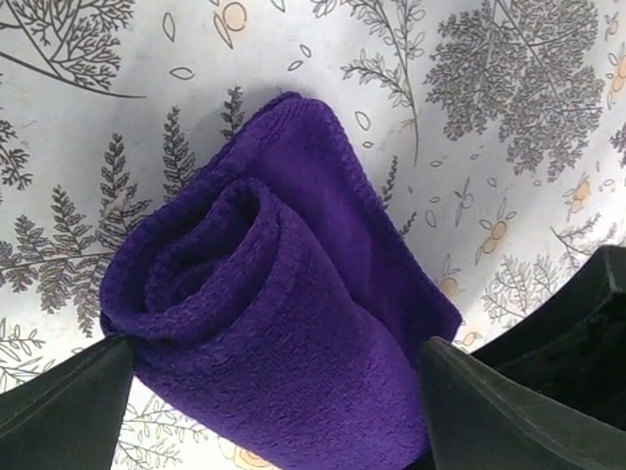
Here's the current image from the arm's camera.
1. What is the depth gap between the gripper fingertips and the small dark purple towel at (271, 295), along the approach direction only? In inches, please. Leave out the unit.
0.2
